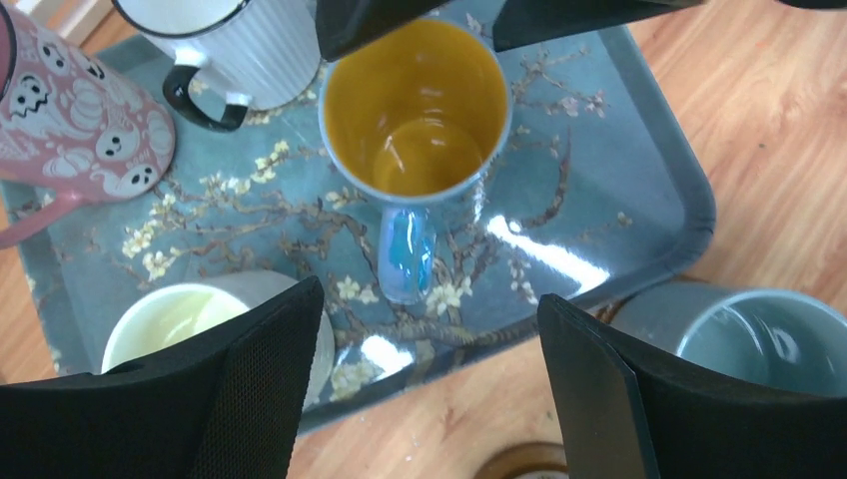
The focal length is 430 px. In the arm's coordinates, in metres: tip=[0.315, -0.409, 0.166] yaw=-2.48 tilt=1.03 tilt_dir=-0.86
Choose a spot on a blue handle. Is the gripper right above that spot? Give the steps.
Blue handle: at (407, 234)
Going straight down, the gripper lands at: (447, 304)
Offset right in the picture ≈ -0.012 m
Offset up in the picture ≈ 0.028 m
Picture right, in the arm's axes = (cos(yaw), sin(yaw)) = (cos(-2.48), sin(-2.48)) = (-0.789, -0.614)
Picture up, in the arm's axes = (-sin(yaw), cos(yaw)) = (0.614, -0.789)
Move = offset right × picture right + offset up × picture up = -0.012 × (-0.789, -0.614) + 0.028 × (0.614, -0.789) = (0.027, -0.015) m
New position = tip + move = (0.315, -0.409) + (0.027, -0.015) = (0.342, -0.424) m
Length of the move = √(0.027² + (-0.015)²) = 0.031 m
Lined up (within 0.02 m)? 0.031 ≥ 0.02, so no
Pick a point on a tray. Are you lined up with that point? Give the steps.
Tray: at (592, 227)
Going straight down, the gripper lands at: (447, 304)
Offset right in the picture ≈ 0.097 m
Offset up in the picture ≈ 0.053 m
Picture right, in the arm's axes = (cos(yaw), sin(yaw)) = (cos(-2.48), sin(-2.48)) = (-0.789, -0.614)
Picture up, in the arm's axes = (-sin(yaw), cos(yaw)) = (0.614, -0.789)
Move = offset right × picture right + offset up × picture up = 0.097 × (-0.789, -0.614) + 0.053 × (0.614, -0.789) = (-0.044, -0.101) m
New position = tip + move = (0.315, -0.409) + (-0.044, -0.101) = (0.271, -0.510) m
Length of the move = √((-0.044)² + (-0.101)²) = 0.110 m
Lined up (within 0.02 m)? 0.110 ≥ 0.02, so no
